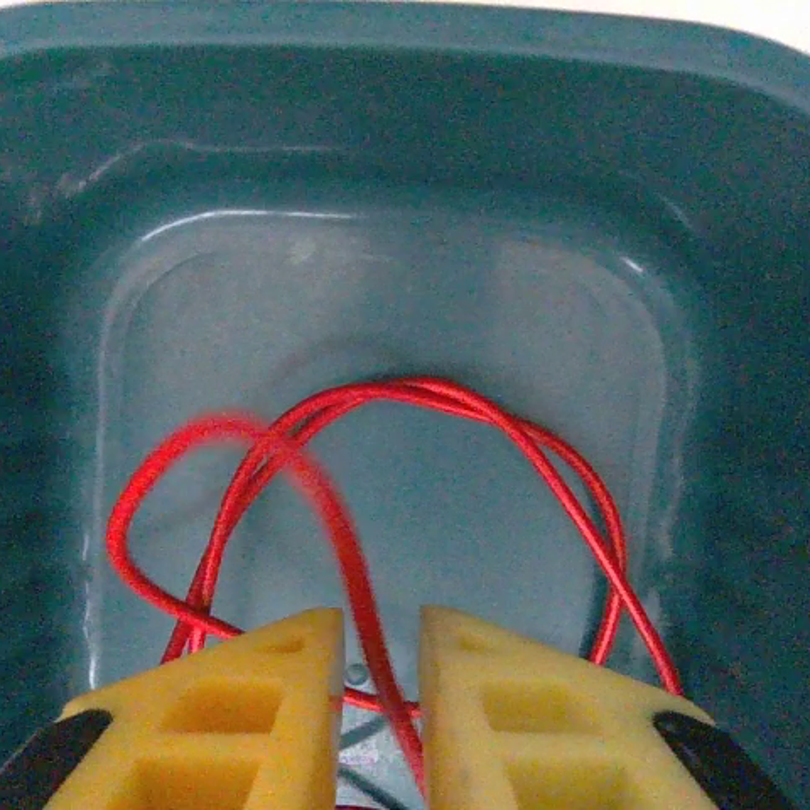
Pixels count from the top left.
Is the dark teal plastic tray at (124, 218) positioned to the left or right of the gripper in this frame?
It's left for the dark teal plastic tray at (124, 218).
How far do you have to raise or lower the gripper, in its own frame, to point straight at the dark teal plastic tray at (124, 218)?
For the arm to point straight at the dark teal plastic tray at (124, 218), its up/down shift in the end effector's frame is 4.6 cm up.
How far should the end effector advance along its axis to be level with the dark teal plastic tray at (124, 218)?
Around 6.9 cm to go.
